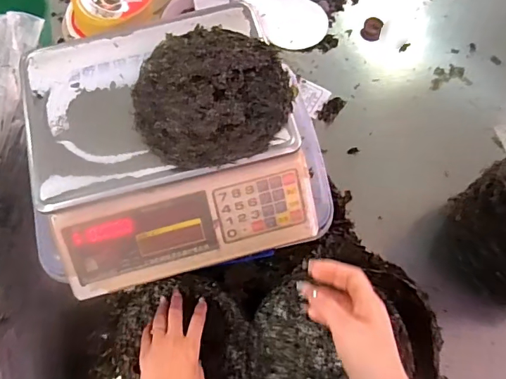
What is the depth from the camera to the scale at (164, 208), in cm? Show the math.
Edge pixels: (31, 195), (313, 126)
Physical size across the line of sight ~ 37.7 cm
Apparent size = sqrt((313 - 31)**2 + (195 - 126)**2) = 290 px
Focal length ~ 450 px
Depth = focal length * physical size / apparent size = 450 * 37.7 / 290 = 58.5 cm
